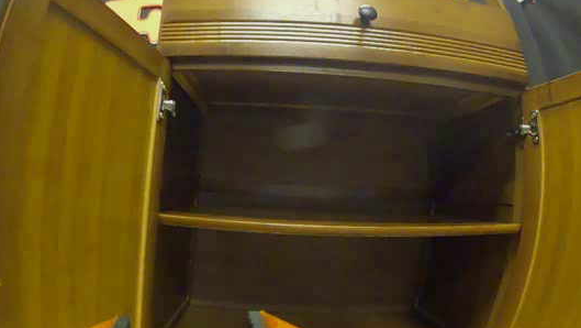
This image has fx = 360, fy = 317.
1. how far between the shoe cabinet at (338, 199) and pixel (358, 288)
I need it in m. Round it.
0.26 m.
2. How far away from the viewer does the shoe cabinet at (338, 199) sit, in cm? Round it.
80 cm.
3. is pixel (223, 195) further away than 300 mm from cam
Yep.
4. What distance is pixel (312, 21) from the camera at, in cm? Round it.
45 cm.
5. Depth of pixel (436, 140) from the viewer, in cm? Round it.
81 cm.
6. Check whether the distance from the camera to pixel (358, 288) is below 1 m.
Yep.
